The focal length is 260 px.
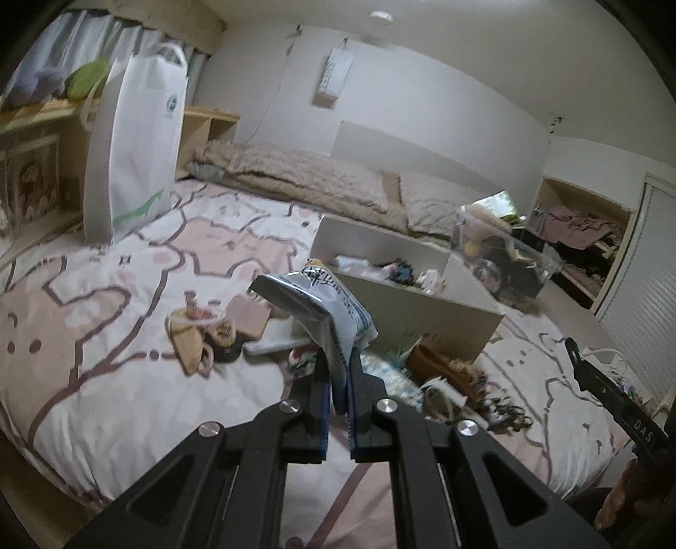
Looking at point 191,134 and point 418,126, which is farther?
point 418,126

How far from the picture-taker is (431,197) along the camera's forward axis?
108.6 cm

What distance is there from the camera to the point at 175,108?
37.9cm

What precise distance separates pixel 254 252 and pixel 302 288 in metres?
0.483

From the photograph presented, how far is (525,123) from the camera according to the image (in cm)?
107.4

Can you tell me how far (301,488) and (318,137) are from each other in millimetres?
1457

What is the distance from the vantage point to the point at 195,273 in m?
0.409

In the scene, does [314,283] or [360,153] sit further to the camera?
[360,153]

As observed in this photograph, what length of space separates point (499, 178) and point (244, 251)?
158.9 cm

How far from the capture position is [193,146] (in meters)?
0.893

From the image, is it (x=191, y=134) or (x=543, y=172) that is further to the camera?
(x=543, y=172)

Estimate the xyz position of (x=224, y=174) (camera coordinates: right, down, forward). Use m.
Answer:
(-0.440, -0.455, 0.888)

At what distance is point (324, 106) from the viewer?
113.6cm

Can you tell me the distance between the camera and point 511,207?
61.2 centimetres

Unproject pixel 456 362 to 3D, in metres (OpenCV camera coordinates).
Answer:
(0.175, 0.106, 0.338)

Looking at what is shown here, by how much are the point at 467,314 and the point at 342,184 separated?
2.725 feet

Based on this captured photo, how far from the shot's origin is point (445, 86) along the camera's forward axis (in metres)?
1.029
